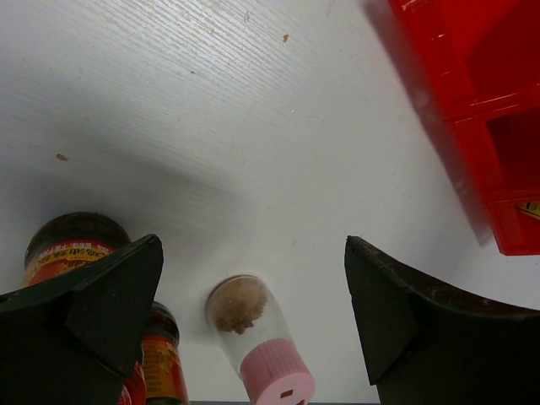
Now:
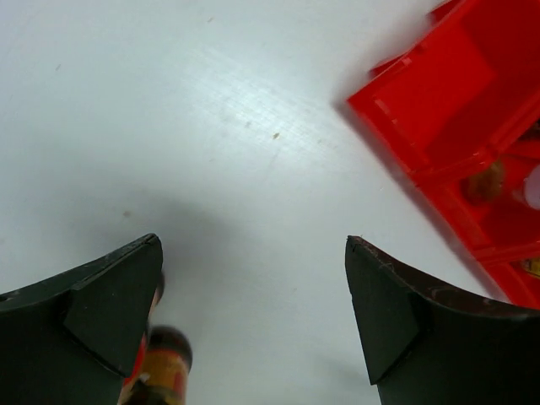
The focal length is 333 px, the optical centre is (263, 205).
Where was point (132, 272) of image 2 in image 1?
on the gripper
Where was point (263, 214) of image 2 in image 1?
[262, 152]
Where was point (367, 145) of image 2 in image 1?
[395, 60]
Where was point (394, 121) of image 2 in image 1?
[450, 26]
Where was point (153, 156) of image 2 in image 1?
[98, 60]
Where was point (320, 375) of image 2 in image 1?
[311, 325]
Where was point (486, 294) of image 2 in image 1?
[473, 231]
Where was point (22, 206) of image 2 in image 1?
out of view
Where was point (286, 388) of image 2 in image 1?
hidden
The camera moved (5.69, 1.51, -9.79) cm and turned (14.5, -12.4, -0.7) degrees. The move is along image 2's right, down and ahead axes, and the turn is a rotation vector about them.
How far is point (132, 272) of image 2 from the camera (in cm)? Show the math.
Match in image 1: it moves with the camera, so can't triangulate
Depth ≈ 11.7 cm
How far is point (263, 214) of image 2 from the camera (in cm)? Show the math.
Match in image 1: (262, 152)
Lens distortion: small
With the camera's turn undone = (262, 152) rotated by (-14.5, 12.4, 0.7) degrees = (335, 237)
Parallax in x = 335 - 263 = 72 px
Pixels from centre = 335 - 263 = 72 px
Depth = (focal length · move right - pixels from centre · move ahead) / parallax = (333 · 5.69 - 72 · (-9.79)) / 72 = (1894.77 - (-704.88)) / 72 = 2599.65 / 72 = 36.1 cm
